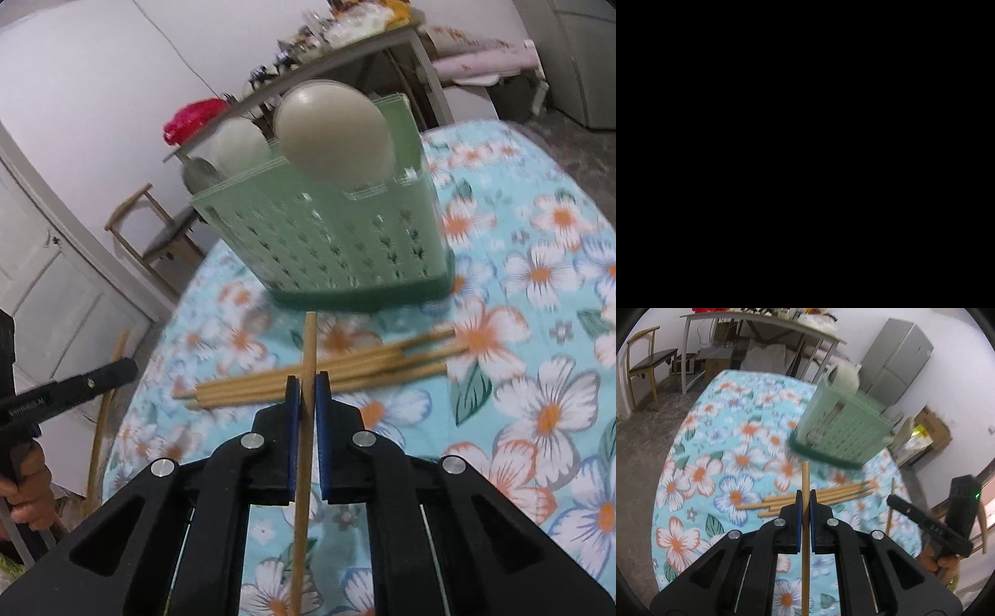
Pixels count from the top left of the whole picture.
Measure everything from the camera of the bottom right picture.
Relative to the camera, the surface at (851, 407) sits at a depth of 19.3 cm.
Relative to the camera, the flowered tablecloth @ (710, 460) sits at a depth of 17.9 cm.
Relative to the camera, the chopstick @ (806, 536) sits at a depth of 9.8 cm.
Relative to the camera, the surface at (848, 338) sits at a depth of 155.6 cm.
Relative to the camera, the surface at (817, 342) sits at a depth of 138.7 cm.
